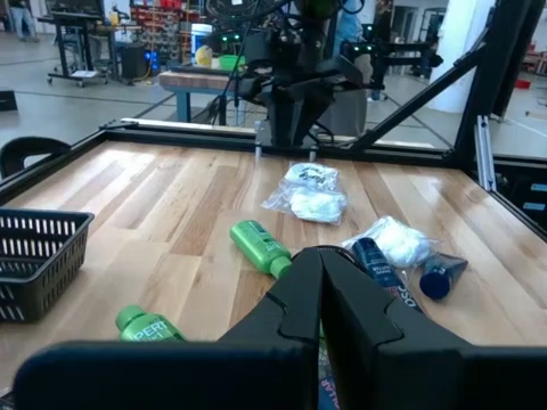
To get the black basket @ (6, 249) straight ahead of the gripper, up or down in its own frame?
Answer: down
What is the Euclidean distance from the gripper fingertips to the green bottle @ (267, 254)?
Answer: 27.4 cm
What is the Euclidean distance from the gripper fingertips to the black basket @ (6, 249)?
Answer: 39.2 cm
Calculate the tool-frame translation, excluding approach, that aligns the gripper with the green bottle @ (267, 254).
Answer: left by 2.8 cm / down by 11.9 cm
